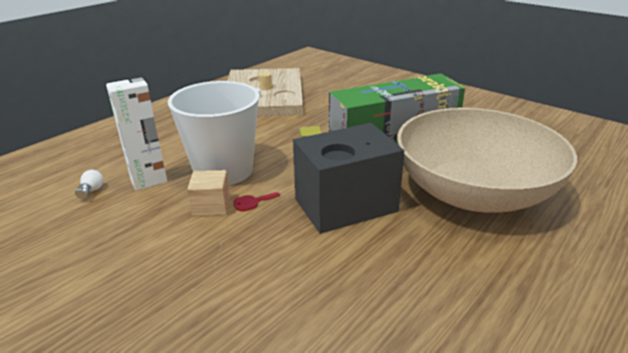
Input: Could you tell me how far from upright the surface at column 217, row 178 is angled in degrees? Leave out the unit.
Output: 90
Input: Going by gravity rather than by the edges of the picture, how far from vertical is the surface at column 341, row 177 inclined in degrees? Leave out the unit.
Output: 0
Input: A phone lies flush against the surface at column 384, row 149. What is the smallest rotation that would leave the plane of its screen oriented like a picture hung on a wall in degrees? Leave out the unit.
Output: 88
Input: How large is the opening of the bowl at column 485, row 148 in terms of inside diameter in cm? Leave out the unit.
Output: 15
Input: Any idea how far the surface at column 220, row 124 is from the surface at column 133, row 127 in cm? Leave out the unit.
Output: 8
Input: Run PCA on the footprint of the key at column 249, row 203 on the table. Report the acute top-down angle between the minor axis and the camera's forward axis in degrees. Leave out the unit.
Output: 25
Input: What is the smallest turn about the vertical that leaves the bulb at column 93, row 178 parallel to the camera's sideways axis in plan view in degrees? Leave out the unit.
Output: 87
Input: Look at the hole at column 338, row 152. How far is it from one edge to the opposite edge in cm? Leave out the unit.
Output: 3
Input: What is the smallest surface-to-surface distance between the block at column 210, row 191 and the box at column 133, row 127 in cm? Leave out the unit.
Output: 5
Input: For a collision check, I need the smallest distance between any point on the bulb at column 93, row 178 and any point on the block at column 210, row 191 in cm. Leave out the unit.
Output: 10
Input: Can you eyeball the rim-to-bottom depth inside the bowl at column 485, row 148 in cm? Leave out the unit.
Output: 5
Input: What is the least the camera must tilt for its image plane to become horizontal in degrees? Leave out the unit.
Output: 58
